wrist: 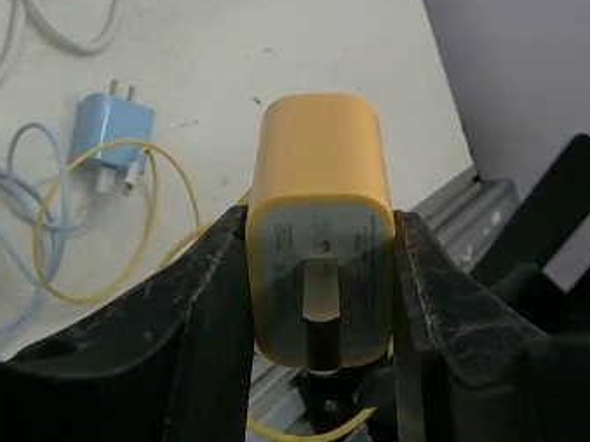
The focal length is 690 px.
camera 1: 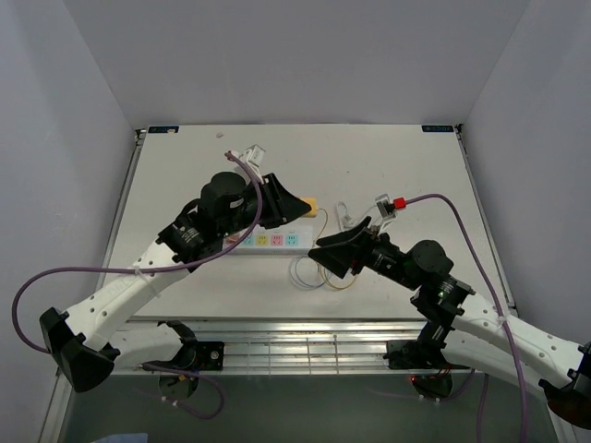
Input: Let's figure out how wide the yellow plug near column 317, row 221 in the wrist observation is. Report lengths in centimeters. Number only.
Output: 2.6
